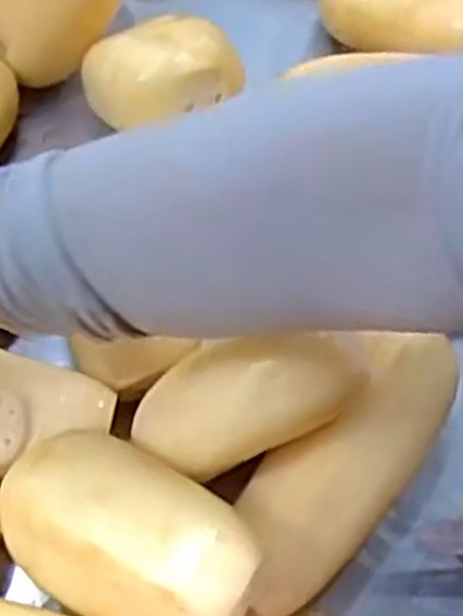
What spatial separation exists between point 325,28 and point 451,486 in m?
0.32

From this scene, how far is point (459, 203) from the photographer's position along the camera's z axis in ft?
0.98

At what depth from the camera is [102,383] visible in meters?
0.50

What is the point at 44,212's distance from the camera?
14.33 inches

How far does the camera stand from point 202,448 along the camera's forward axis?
43.6 centimetres

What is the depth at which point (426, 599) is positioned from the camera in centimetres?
48.2

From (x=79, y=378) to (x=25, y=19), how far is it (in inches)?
9.12

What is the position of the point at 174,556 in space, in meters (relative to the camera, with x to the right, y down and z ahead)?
(-0.024, 0.104, 0.388)

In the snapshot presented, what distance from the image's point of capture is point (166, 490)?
414 mm

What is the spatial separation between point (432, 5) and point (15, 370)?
0.35m

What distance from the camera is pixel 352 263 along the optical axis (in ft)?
1.09

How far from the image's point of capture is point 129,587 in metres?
0.39

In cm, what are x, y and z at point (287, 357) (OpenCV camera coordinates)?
(2.5, 2.2, 42.0)

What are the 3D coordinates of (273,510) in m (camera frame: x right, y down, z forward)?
(0.020, 0.095, 0.438)

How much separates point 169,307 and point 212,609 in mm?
125

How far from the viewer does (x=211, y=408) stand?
0.43 meters

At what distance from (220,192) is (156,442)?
0.15 m

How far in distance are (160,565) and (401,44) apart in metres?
0.39
